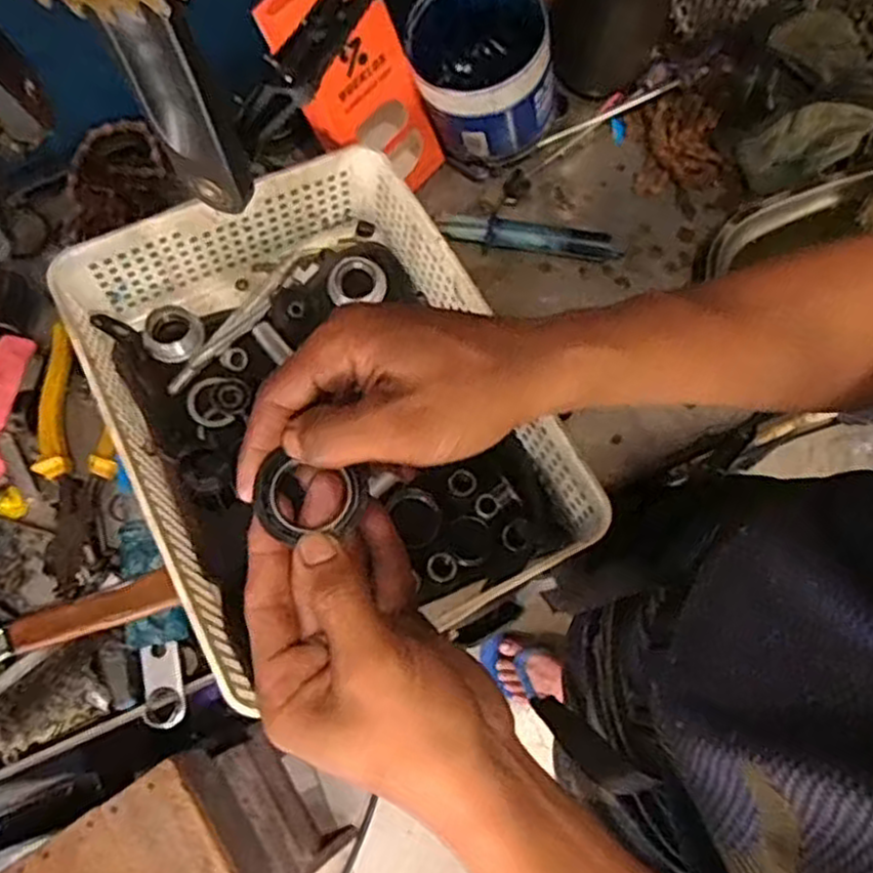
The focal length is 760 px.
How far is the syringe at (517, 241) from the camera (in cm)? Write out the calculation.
Edges: (437, 224), (619, 249)
Physical span ≈ 14.7 cm
Span in the image = √((619 - 437)² + (249 - 224)²) = 184 px
Depth = focal length · physical span / span in the image = 760 · 14.7 / 184 = 60.7 cm
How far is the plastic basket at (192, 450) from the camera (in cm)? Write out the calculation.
Edges: (257, 181), (457, 628)
Physical span ≈ 33.6 cm
Span in the image = √((457 - 257)² + (628 - 181)²) = 490 px
Depth = focal length · physical span / span in the image = 760 · 33.6 / 490 = 52.1 cm
